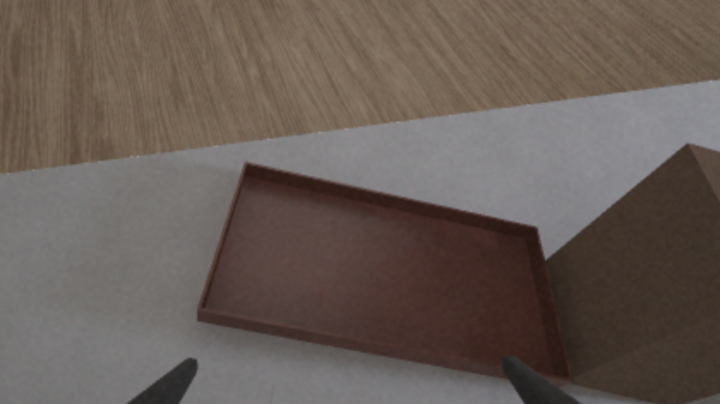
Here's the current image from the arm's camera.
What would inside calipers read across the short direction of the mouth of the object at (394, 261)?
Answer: 11 centimetres
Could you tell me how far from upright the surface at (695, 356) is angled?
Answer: 0°
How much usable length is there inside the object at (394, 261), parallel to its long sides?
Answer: 22 centimetres
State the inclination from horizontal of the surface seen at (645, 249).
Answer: 90°
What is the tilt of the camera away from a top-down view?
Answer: 39°
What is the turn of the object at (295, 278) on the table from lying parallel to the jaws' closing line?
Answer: 6°
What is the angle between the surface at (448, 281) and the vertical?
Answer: 90°
